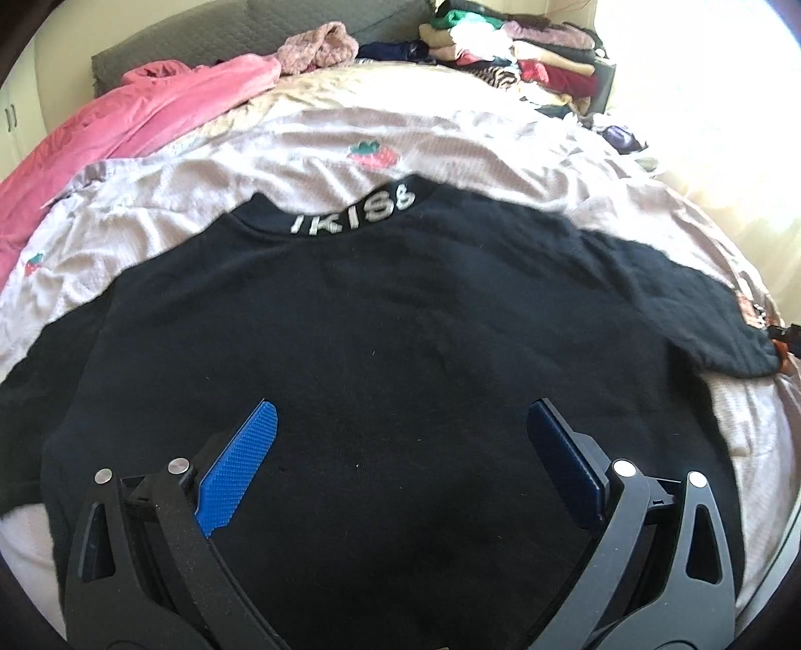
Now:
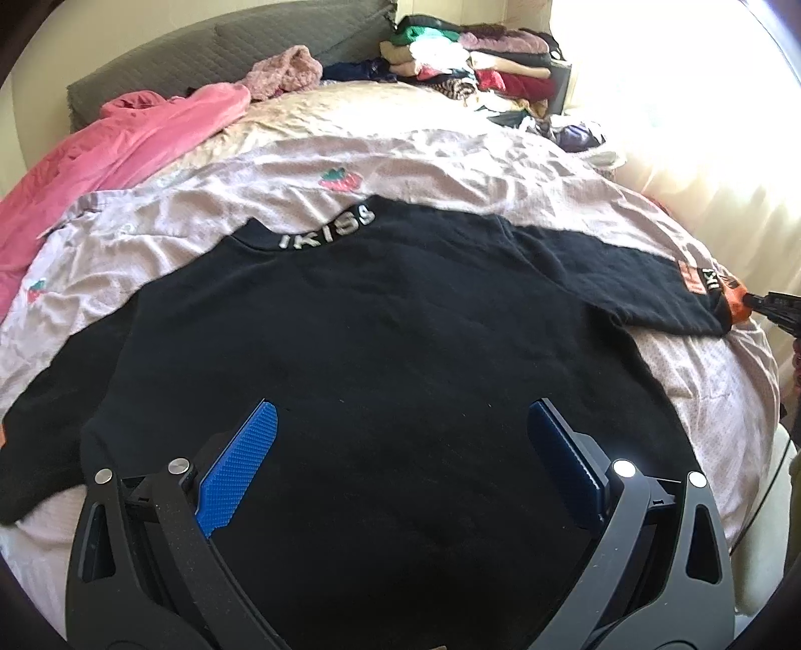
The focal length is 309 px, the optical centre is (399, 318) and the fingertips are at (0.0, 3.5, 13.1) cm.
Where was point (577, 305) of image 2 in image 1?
[658, 342]
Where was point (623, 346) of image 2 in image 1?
[700, 397]
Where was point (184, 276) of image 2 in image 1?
[170, 263]
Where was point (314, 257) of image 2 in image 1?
[334, 247]
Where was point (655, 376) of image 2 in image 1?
[722, 433]
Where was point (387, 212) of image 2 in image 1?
[432, 197]
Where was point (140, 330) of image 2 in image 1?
[113, 327]
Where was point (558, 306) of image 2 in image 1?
[637, 340]
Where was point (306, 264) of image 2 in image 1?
[322, 255]
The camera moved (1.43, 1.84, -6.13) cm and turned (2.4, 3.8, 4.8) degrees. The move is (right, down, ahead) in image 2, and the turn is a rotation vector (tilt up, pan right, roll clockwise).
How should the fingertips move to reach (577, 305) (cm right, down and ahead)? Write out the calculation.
In image 1: (658, 342)
Lens distortion: too large to triangulate
Estimated depth ≈ 21.8 cm
Right of the camera ≈ 14.4 cm
Down from the camera ≈ -1.0 cm
From the fingertips = (right, down, depth) - fingertips = (14.4, -1.0, 21.8) - (0.0, 3.5, 13.1) = (14.4, -4.5, 8.7) cm
Between the fingers? no
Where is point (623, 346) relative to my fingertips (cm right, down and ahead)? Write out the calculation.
In image 1: (700, 397)
Lens distortion: too large to triangulate
Estimated depth ≈ 19.0 cm
Right of the camera ≈ 17.2 cm
Down from the camera ≈ 2.1 cm
From the fingertips = (right, down, depth) - fingertips = (17.2, 2.1, 19.0) - (0.0, 3.5, 13.1) = (17.2, -1.4, 5.9) cm
Between the fingers? no
